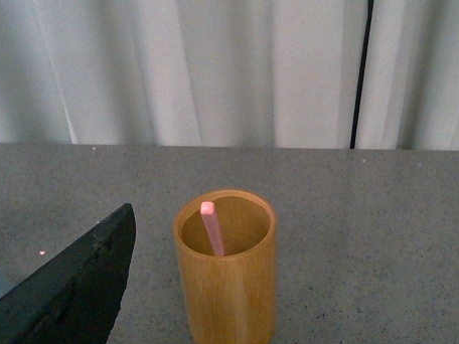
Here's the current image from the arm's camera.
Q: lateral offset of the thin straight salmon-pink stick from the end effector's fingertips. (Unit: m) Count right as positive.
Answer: -0.035
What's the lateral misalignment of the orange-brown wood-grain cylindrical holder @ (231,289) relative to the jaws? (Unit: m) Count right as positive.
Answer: -0.030
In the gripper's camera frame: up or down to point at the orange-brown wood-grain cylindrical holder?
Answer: down
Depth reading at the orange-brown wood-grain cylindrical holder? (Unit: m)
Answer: 0.296
